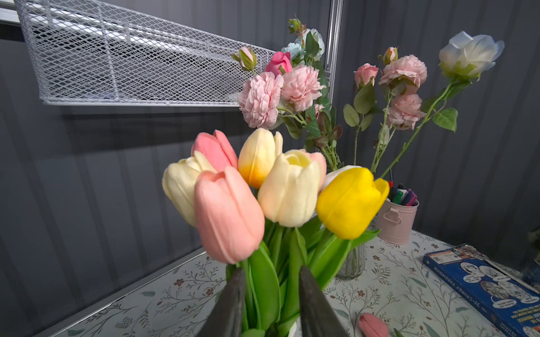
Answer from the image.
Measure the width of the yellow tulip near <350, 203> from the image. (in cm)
3.4 centimetres.
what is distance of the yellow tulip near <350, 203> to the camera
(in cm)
11.2 centimetres.
